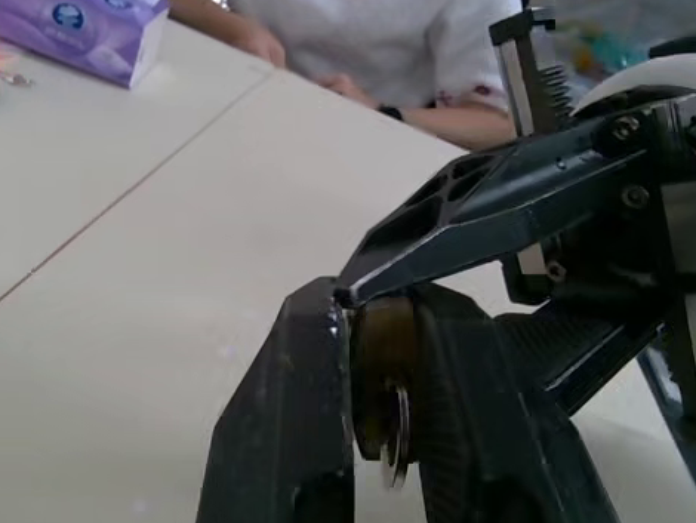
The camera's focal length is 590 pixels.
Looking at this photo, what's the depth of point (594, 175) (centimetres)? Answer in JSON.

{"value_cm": 11.4}

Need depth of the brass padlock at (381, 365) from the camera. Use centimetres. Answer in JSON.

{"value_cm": 8.2}

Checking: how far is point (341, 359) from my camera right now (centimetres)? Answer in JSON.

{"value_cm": 7.1}

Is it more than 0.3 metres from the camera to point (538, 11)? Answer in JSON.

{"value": false}

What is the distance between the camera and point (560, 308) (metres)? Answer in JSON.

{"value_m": 0.137}

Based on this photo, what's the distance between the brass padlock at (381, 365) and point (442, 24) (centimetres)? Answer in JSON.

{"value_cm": 83.2}

